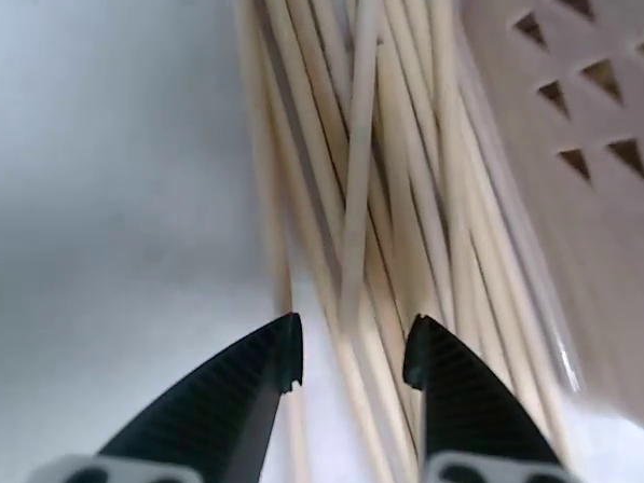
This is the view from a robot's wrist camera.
the point at column 177, row 315 depth - 136 mm
farther of the point at column 264, row 80 and the point at column 525, row 466 - the point at column 264, row 80
closest to lens, the point at column 236, row 270 or the point at column 575, row 136 - the point at column 575, row 136
camera range to the point at column 56, row 25 - 128 mm
the point at column 511, row 4 depth from viewpoint - 116 mm
line length the point at column 56, row 25 to the point at column 236, row 270 - 79 mm
